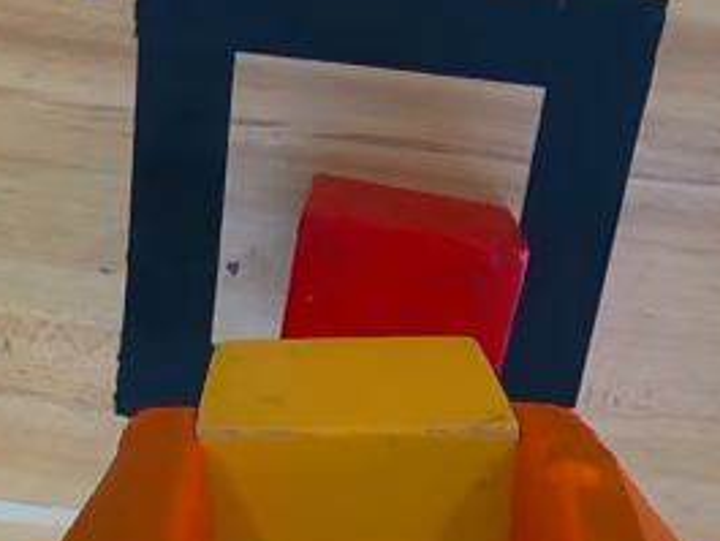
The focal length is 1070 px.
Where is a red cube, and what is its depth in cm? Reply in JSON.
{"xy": [400, 262], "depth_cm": 18.5}
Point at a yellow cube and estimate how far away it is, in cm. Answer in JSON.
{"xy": [351, 504], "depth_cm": 13.8}
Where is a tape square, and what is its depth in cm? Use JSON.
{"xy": [172, 172], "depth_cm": 22.4}
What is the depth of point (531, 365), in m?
0.23
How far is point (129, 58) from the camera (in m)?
0.22
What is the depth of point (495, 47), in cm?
21.0
